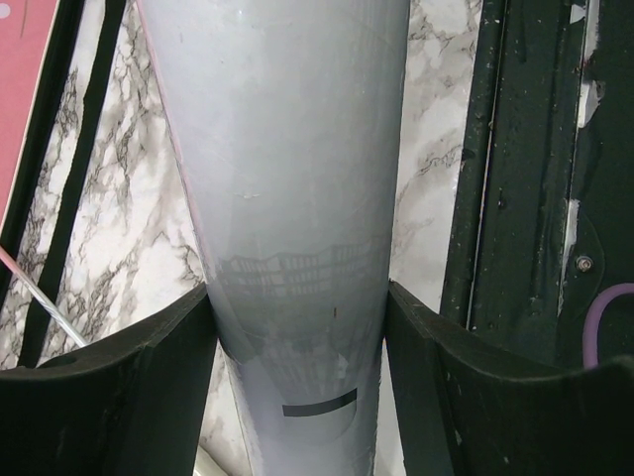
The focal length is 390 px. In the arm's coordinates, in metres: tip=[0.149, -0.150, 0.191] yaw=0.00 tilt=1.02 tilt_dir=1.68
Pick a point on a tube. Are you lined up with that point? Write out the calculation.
Tube: pixel (282, 89)
Spot straight below the gripper: (303, 291)
Gap right in the picture ≈ 0.012 m (measured parallel to the ground, though from here the point appears left of the landing spot)
Gap up in the picture ≈ 0.040 m
Picture right, in the arm's axes = (cos(yaw), sin(yaw)) = (cos(0.00), sin(0.00)) = (1.000, 0.000)
Picture up, in the arm's axes = (-sin(yaw), cos(yaw)) = (0.000, 1.000)
Move = gap right × picture right + gap up × picture up = 0.012 × (1.000, 0.000) + 0.040 × (0.000, 1.000) = (0.012, 0.040) m
Target = tip + move = (0.149, -0.150) + (0.012, 0.040) = (0.161, -0.110) m
Length of the move = √(0.012² + 0.040²) = 0.042 m
Lined up (within 0.02 m)? 0.042 ≥ 0.02, so no
